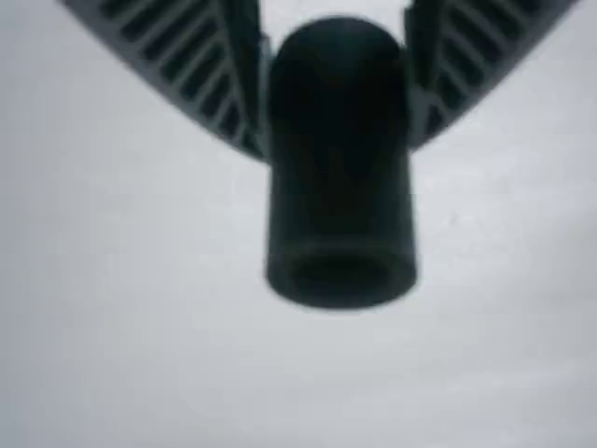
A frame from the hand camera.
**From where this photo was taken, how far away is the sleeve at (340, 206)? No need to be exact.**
The depth is 3 in.

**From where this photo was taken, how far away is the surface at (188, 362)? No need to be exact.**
The depth is 10 in.

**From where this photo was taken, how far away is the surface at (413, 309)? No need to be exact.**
The depth is 8 in.

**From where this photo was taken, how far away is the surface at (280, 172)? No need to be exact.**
The depth is 4 in.

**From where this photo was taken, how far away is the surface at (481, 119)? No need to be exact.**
The depth is 7 in.

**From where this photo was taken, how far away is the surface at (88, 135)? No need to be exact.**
The depth is 9 in.

